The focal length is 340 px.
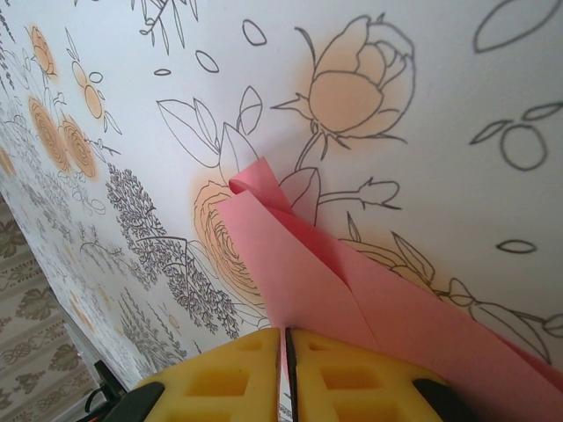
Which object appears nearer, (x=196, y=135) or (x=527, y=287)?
(x=527, y=287)

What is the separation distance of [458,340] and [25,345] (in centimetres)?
78.4

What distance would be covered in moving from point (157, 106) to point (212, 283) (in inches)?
2.30

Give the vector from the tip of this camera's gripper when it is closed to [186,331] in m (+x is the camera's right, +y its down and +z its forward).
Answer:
(-0.046, 0.020, 0.065)

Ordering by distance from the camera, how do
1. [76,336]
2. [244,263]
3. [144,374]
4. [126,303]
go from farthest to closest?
[76,336]
[144,374]
[126,303]
[244,263]

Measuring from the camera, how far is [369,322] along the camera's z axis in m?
0.071

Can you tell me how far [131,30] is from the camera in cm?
8.6

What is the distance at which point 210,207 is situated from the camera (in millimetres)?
95

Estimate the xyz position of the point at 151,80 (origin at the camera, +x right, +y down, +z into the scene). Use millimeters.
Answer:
(-34, -34, 89)

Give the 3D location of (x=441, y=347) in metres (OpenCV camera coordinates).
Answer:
(0.028, 0.025, 0.061)

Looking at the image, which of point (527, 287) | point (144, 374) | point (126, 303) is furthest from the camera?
point (144, 374)

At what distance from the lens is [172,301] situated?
0.153m

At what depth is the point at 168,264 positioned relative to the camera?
5.37 inches

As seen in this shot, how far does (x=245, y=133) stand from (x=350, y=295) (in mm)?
41

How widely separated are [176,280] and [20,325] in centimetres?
65.5

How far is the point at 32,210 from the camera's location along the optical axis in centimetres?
33.0

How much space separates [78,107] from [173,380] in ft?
0.381

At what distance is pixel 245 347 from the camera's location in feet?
0.254

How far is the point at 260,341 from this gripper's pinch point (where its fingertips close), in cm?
1.6

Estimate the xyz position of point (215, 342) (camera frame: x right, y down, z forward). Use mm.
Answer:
(-27, 53, 137)

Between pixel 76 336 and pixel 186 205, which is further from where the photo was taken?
pixel 76 336

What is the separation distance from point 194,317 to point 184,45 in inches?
4.19

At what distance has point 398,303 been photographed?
0.064 m

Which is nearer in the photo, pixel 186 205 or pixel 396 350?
pixel 396 350

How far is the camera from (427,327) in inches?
2.42

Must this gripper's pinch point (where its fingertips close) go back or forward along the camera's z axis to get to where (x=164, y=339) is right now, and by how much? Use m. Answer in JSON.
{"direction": "forward", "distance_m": 0.098}

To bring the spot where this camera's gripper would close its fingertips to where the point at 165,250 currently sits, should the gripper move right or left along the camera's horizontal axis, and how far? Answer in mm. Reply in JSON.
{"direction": "left", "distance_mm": 47}
